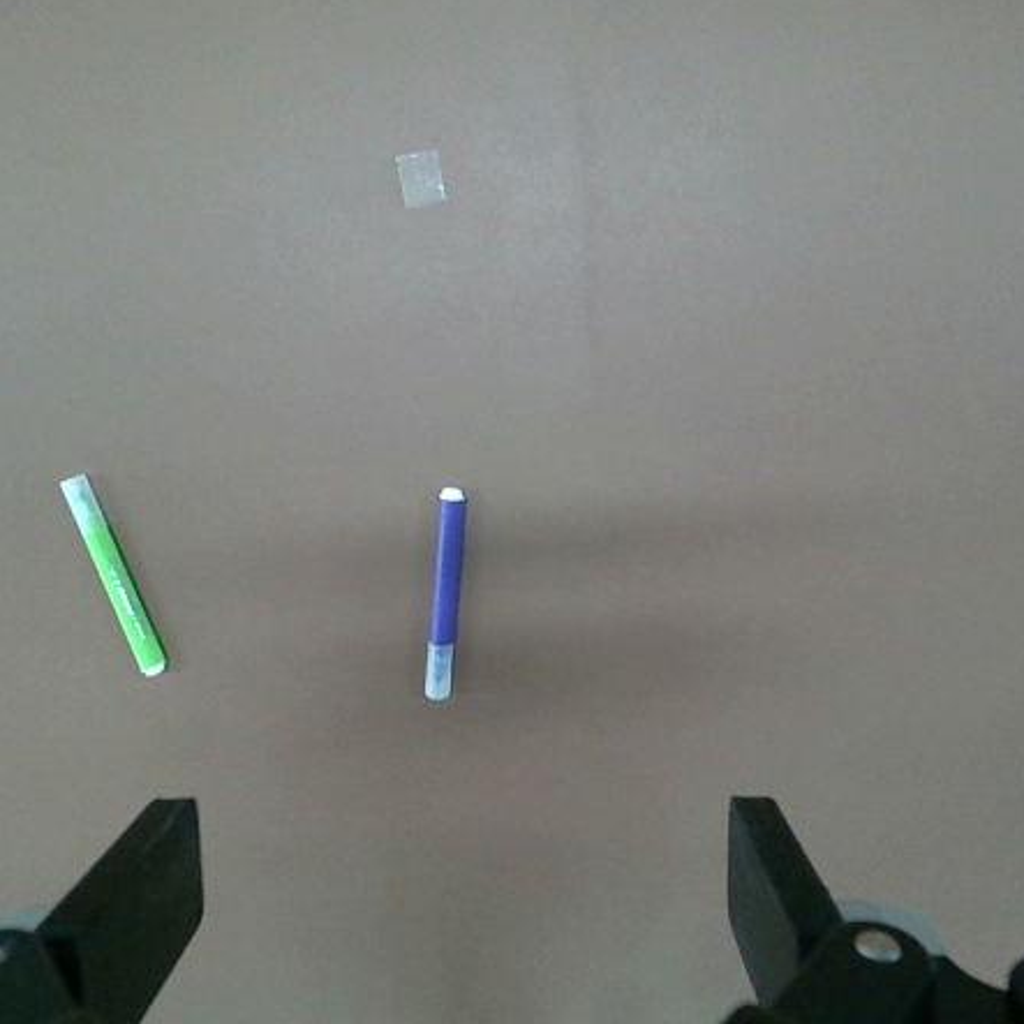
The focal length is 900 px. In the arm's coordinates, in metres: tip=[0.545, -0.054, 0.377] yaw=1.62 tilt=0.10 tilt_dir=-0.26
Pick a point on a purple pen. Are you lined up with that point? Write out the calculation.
Purple pen: pixel (451, 502)
Spot straight below the gripper: (524, 467)
Error right in the picture: about -0.044 m
Error up in the picture: about -0.020 m
Picture right, in the arm's axes = (cos(yaw), sin(yaw)) = (cos(1.62), sin(1.62)) = (-0.049, 0.999)
Picture up, in the arm's axes = (-sin(yaw), cos(yaw)) = (-0.999, -0.049)
Move = error right * picture right + error up * picture up = -0.044 * (-0.049, 0.999) + (-0.020) * (-0.999, -0.049) = (0.022, -0.043) m
Goal = tip + move = (0.545, -0.054) + (0.022, -0.043) = (0.567, -0.097) m
Distance to move = sqrt(0.022^2 + (-0.043)^2) = 0.048 m
Lined up (within 0.02 m)? 0.048 >= 0.02, so no
